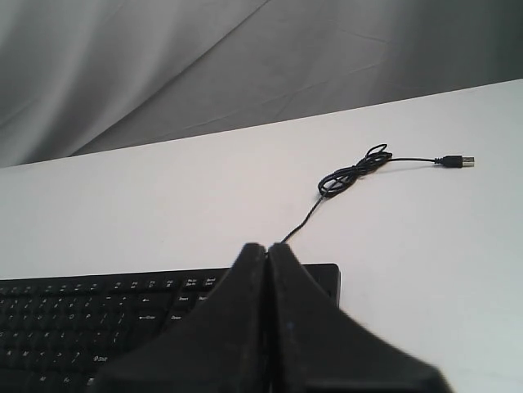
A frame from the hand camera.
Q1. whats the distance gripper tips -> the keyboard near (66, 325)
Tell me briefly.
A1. I estimate 32.6 cm.

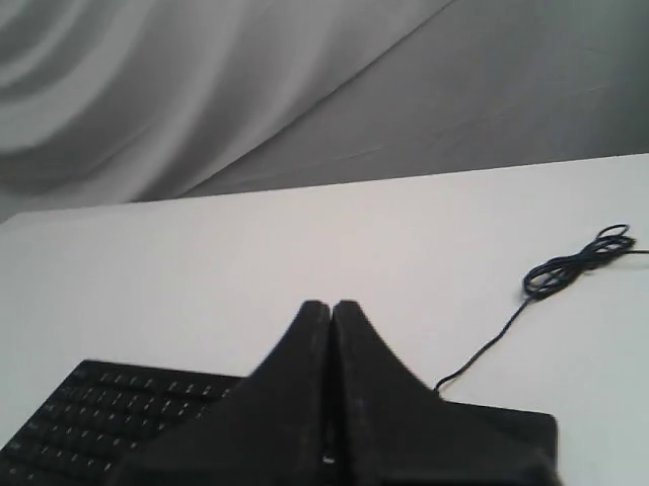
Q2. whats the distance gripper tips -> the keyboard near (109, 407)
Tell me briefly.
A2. I estimate 37.6 cm.

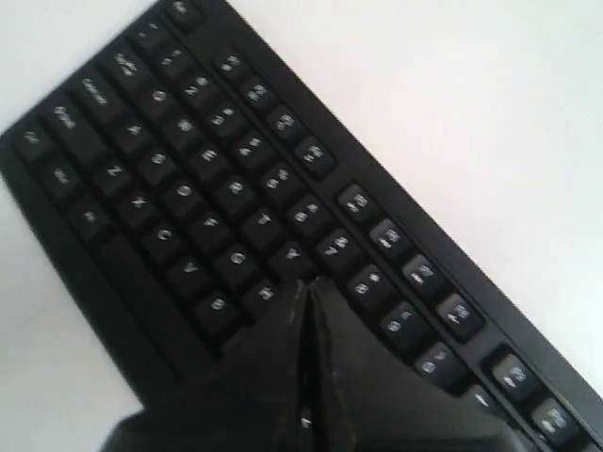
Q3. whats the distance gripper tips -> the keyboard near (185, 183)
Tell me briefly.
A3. I estimate 11.0 cm.

